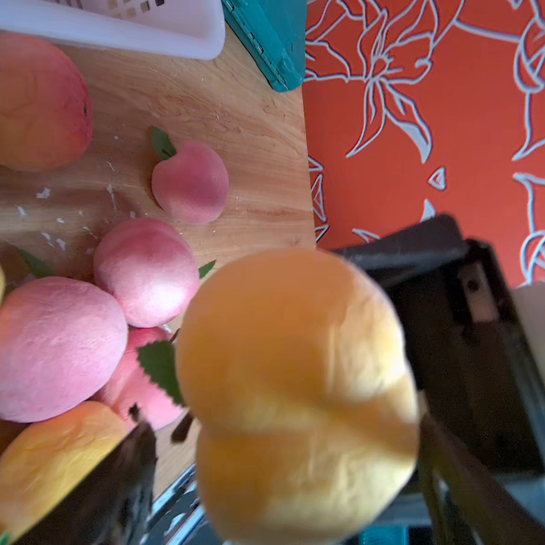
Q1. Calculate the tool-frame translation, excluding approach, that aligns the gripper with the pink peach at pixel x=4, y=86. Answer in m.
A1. Left 0.138m, up 0.094m

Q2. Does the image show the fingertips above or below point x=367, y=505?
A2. Above

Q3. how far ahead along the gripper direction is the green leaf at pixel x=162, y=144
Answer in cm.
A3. ~25.4cm

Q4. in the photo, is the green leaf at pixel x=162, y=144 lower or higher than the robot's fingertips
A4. Higher

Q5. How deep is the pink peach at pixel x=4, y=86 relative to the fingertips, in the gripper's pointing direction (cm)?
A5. ~11.5cm

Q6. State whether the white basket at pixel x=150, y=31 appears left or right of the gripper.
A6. Left

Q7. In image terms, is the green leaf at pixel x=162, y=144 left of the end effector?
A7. Yes

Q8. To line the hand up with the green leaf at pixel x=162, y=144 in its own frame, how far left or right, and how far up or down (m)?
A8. Left 0.109m, up 0.051m

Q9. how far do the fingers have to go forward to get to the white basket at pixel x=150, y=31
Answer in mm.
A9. ~160mm

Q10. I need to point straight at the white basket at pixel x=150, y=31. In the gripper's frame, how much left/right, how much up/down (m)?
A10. Left 0.074m, up 0.122m

